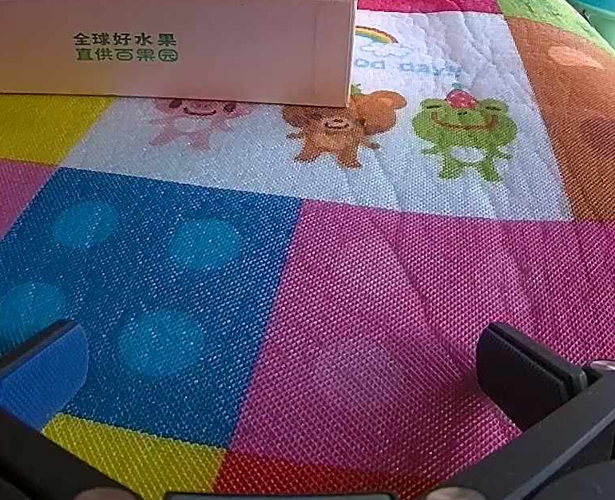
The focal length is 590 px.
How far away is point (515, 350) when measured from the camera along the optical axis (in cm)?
12.0

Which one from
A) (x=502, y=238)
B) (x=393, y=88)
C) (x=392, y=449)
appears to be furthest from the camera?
(x=393, y=88)

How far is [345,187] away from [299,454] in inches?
4.27

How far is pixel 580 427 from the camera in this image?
7.3 centimetres

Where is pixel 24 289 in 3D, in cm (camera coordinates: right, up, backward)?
(-8.8, -1.4, -17.2)

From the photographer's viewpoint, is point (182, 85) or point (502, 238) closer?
point (502, 238)

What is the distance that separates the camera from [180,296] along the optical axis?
0.571ft

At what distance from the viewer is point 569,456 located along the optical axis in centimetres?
6.7

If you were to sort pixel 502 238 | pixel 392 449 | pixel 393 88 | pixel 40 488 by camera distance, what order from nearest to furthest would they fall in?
1. pixel 40 488
2. pixel 392 449
3. pixel 502 238
4. pixel 393 88

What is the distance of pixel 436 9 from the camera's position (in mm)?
355

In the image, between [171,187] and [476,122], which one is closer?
[171,187]

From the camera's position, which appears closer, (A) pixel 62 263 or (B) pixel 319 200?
(A) pixel 62 263

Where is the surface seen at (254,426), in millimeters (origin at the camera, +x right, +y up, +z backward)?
(-12, -43, -140)

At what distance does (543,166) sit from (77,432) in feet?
0.63

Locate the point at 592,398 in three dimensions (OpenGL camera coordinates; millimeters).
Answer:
(43, -23, -81)

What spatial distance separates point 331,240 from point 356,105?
91 millimetres

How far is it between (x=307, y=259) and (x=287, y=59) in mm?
101

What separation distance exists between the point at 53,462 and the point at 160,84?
0.720ft

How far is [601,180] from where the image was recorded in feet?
0.71

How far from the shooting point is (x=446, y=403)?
148 millimetres

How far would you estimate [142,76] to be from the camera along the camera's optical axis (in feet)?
0.83

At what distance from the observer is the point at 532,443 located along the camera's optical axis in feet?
0.23

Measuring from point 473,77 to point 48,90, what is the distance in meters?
0.21
